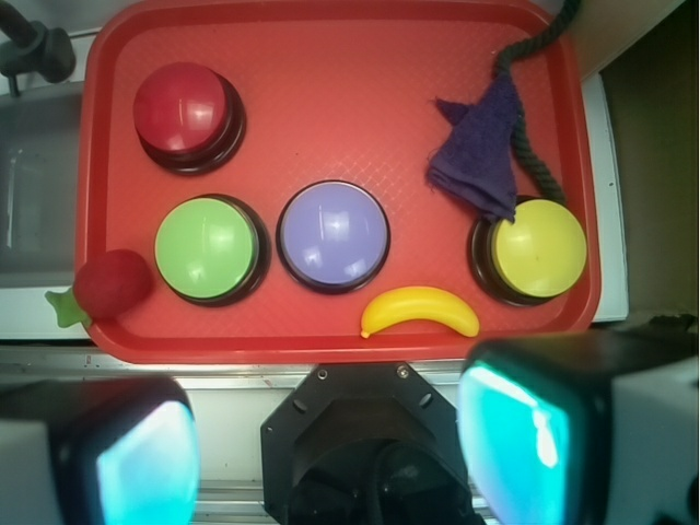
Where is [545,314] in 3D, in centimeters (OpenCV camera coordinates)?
(17.4, 3.8, 28.8)

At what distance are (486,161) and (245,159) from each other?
7.44 inches

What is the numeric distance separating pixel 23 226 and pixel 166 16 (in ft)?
0.718

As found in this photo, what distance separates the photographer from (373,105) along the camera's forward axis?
0.296m

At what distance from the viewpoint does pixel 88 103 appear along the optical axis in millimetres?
280

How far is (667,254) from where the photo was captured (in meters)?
0.264

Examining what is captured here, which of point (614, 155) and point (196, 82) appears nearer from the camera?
point (196, 82)

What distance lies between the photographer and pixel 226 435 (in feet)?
0.913

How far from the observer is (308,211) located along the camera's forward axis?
25.5 cm

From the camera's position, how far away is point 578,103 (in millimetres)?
293

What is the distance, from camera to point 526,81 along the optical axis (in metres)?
0.303

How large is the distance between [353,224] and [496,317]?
140 millimetres

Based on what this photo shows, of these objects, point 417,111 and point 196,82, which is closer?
point 196,82

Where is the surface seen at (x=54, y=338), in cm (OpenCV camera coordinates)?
(-22.9, 5.8, 28.1)

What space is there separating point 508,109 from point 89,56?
1.148 feet

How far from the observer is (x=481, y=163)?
0.896ft

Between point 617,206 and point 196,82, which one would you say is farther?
point 617,206

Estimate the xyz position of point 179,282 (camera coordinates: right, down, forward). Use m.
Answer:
(-0.107, 0.010, 0.251)

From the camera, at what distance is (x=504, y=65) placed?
11.50 inches

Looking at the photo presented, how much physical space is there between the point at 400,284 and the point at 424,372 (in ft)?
0.233

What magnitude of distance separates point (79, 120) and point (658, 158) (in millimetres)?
484
